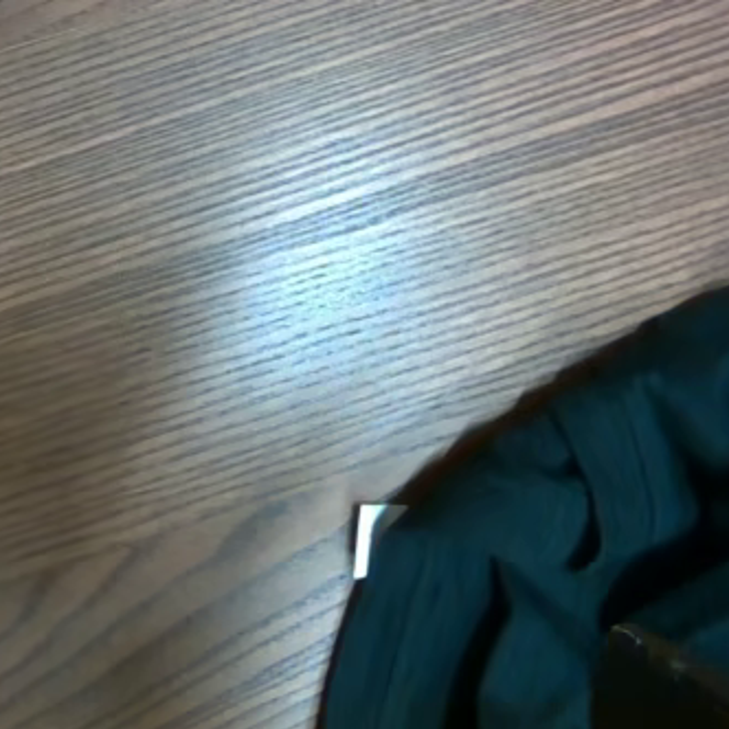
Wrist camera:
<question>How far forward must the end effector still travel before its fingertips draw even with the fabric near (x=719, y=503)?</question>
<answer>12.1 centimetres</answer>
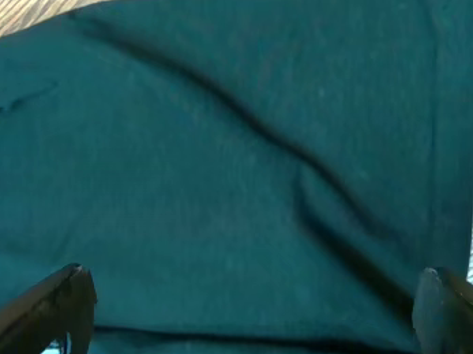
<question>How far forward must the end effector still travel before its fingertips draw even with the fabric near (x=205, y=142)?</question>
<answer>14.4 centimetres</answer>
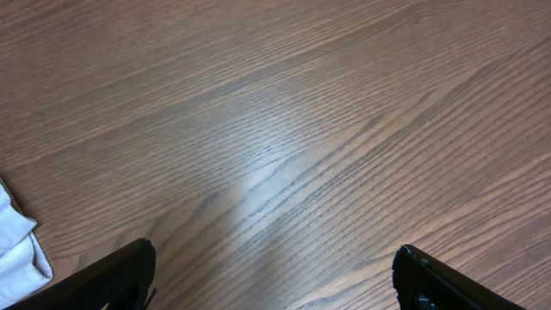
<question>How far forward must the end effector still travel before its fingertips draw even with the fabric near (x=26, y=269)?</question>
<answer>8.1 centimetres</answer>
